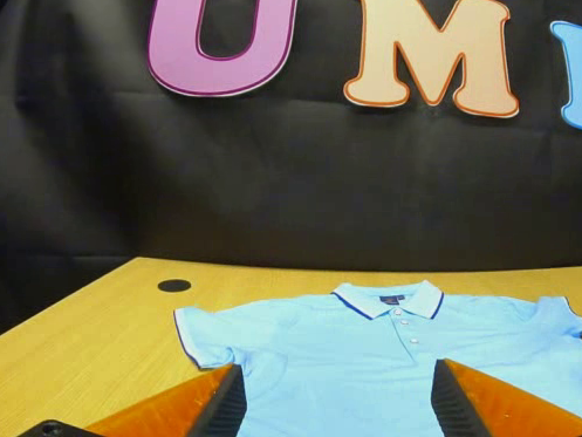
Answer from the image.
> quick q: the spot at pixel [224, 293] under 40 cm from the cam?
No.
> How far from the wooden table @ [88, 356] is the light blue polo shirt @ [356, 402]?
About 27.9 cm apart.
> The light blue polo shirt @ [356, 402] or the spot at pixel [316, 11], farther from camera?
Looks like the spot at pixel [316, 11].
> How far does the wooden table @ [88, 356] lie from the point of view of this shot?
Maybe 33.5 cm.
